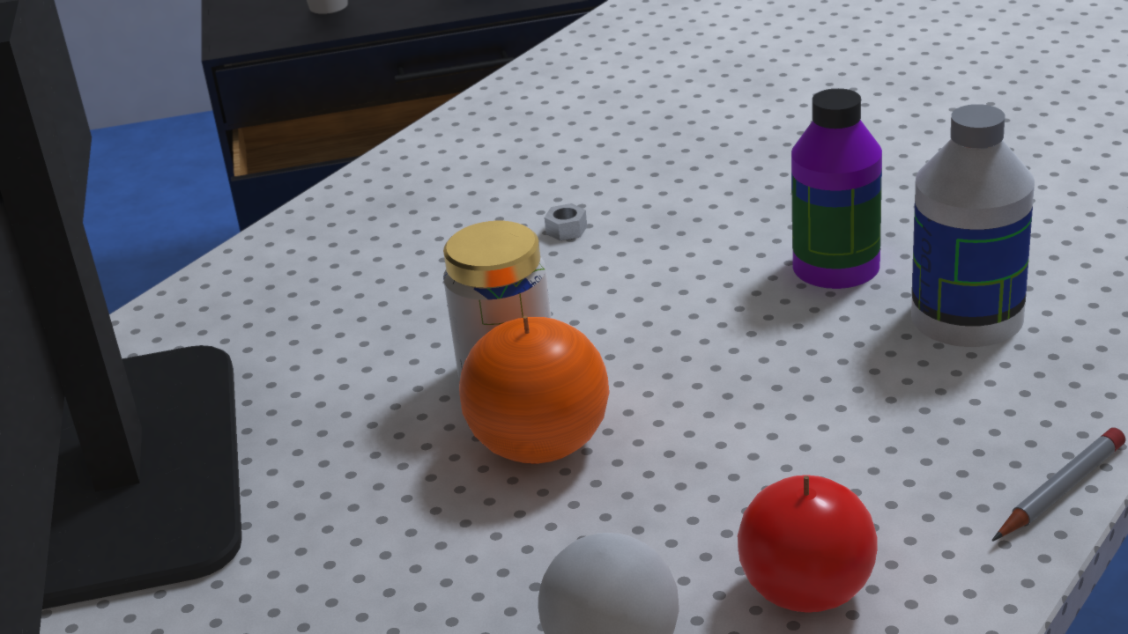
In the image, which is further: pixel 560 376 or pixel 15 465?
pixel 560 376

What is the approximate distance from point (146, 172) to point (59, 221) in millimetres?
2290

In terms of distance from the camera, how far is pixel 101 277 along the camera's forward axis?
273.0 cm

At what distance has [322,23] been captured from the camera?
2.28 metres

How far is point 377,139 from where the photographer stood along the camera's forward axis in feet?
7.84

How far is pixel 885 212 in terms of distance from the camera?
1121 mm

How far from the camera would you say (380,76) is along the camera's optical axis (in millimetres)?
2256

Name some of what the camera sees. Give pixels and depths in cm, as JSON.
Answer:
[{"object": "marker", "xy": [1063, 481], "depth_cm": 85.2}, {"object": "nut", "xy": [566, 222], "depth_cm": 112.2}]

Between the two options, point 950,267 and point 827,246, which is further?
point 827,246

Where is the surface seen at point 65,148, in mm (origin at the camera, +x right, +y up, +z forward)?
(-319, 108, 1044)

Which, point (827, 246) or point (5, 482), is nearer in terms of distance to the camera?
point (5, 482)

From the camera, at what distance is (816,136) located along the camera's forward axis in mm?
1006

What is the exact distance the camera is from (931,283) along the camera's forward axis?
97.0 cm

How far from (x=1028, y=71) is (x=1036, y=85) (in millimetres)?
26

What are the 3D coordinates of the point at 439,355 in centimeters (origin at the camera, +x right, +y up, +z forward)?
(-7.8, -2.4, 102.3)

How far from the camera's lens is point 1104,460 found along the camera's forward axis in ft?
2.87

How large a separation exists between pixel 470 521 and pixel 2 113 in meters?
0.32

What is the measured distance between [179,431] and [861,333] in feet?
1.36
